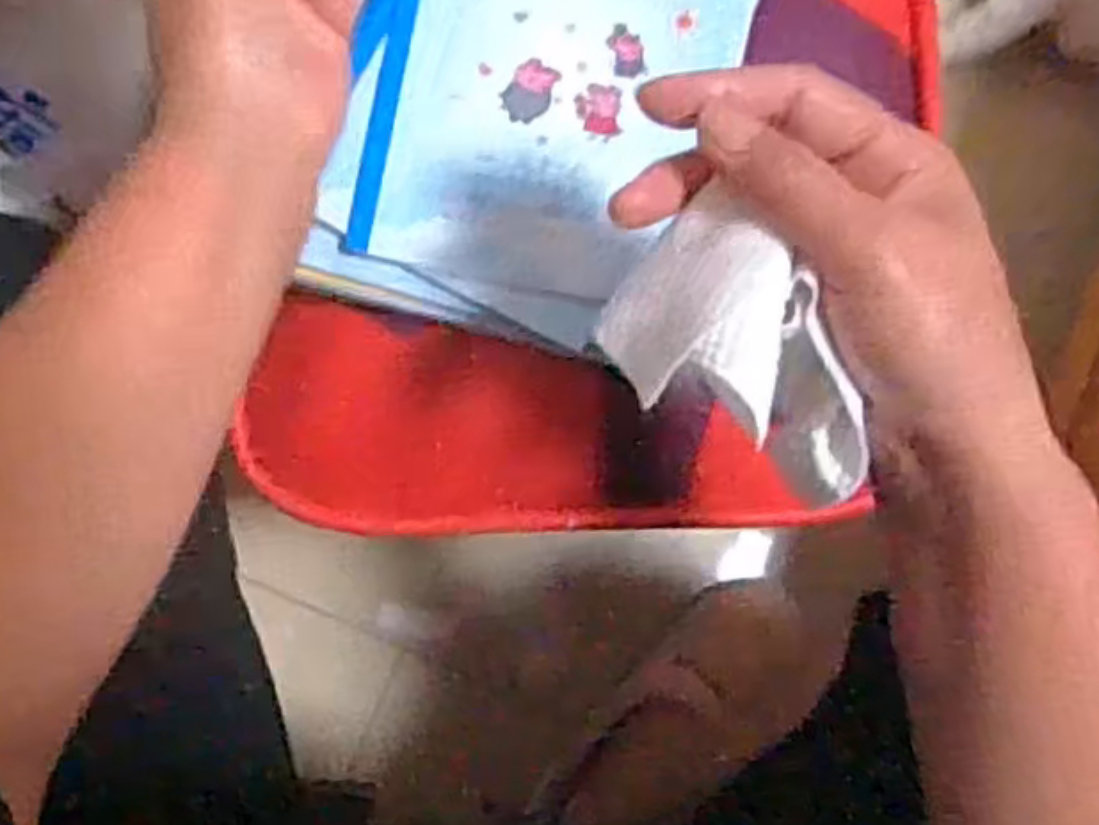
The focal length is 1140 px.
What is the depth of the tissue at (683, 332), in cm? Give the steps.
Endpoints: (713, 192), (648, 410)
Actual span ≈ 6.5 cm
Span in the image = √((713 − 648)² + (410 − 192)²) = 227 px
Distance from the camera = focal length × actual span / span in the image = 1140 × 6.5 / 227 = 32.6 cm
